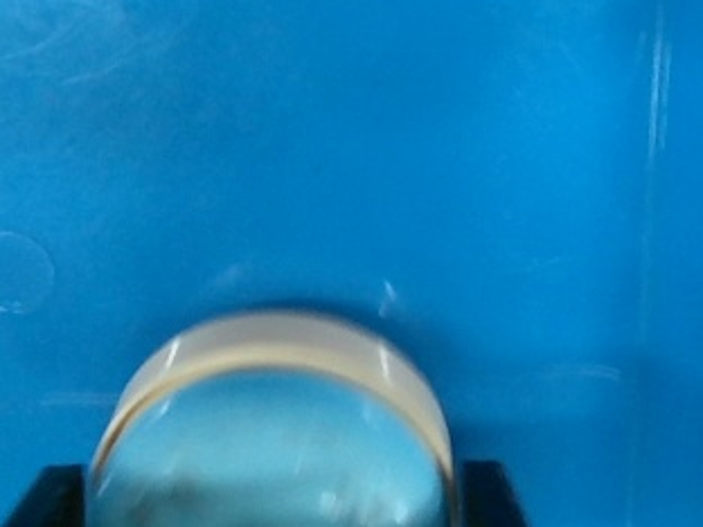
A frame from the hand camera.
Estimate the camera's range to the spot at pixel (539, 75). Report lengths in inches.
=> ~5.4 inches
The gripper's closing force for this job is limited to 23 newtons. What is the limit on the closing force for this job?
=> The closing force is limited to 23 newtons.
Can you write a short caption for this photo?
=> A glossy round object with a cream-coloured rim rests against a bright blue background.
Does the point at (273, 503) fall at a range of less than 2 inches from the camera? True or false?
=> False
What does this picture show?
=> A rounded, shiny object with a pale rim sits between two dark gripper tips at the bottom of the view, over a scuffed blue surface.
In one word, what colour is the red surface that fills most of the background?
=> Blue
